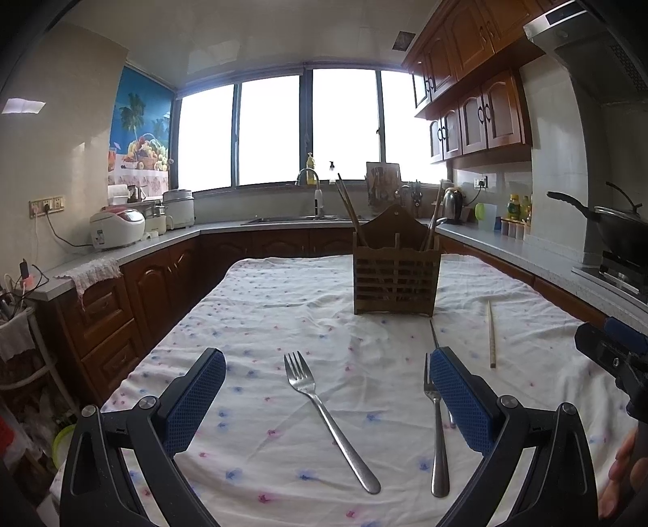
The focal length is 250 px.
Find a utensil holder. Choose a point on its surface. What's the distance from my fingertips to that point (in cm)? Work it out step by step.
Where the fingertips would meet: at (327, 342), depth ≈ 13.1 cm
Utensil holder: at (392, 280), depth ≈ 40.4 cm
Ahead = object depth − fingertip depth = 40.4 − 13.1 = 27.3 cm
Right of the fingertips ≈ 10.7 cm
Down from the fingertips ≈ -3.0 cm
Distance = √(ahead² + right² + down²) = √(27.3² + 10.7² + (-3.0)²) = 29.5 cm
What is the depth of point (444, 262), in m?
0.713
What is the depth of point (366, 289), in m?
0.417
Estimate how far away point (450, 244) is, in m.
1.109
